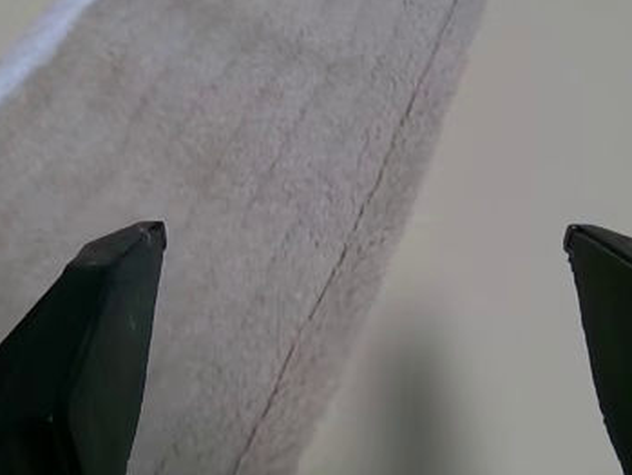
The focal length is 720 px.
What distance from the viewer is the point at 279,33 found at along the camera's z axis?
0.226 metres

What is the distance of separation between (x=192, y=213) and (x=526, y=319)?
0.094m

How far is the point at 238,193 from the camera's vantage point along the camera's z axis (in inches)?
7.82

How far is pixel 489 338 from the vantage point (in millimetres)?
188

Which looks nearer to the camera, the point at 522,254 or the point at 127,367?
the point at 127,367

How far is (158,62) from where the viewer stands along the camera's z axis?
0.220 m

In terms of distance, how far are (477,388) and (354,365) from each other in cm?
3.1

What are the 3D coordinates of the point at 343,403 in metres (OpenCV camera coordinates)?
(0.006, 0.040, 0.177)

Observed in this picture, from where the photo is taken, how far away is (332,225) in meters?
0.196

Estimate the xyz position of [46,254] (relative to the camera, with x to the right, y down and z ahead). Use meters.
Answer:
(-0.071, 0.004, 0.186)

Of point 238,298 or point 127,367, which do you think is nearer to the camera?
point 127,367

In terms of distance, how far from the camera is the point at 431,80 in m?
0.223

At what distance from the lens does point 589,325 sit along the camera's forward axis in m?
0.112

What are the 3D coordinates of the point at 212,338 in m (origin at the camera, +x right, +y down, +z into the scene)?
(-0.026, 0.025, 0.181)

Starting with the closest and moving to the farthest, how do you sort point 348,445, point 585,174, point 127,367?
1. point 127,367
2. point 348,445
3. point 585,174

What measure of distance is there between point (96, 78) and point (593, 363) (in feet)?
0.544

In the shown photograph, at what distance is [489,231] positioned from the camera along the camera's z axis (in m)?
0.203

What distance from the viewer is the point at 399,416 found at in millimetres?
177

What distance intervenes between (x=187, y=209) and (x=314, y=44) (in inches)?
2.75

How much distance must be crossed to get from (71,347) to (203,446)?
0.092m

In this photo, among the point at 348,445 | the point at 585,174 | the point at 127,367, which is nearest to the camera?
the point at 127,367

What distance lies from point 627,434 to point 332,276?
101 mm
